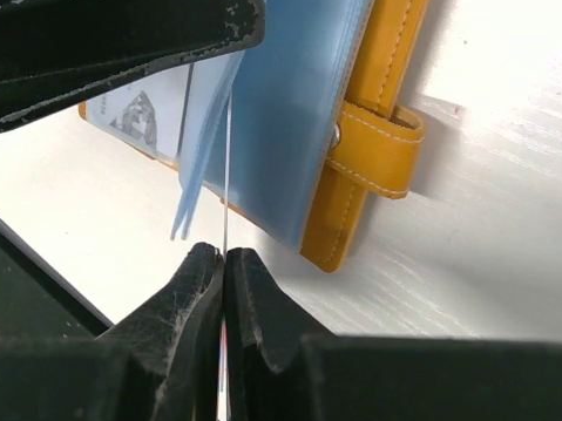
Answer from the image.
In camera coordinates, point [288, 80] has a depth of 161 mm.
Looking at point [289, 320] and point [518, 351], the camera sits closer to point [518, 351].
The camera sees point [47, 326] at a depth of 357 mm.
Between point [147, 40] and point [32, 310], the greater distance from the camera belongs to point [32, 310].
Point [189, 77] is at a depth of 183 mm.
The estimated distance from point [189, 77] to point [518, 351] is 166 mm.
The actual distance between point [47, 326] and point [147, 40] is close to 302 mm.
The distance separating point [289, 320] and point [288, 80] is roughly 93 mm.
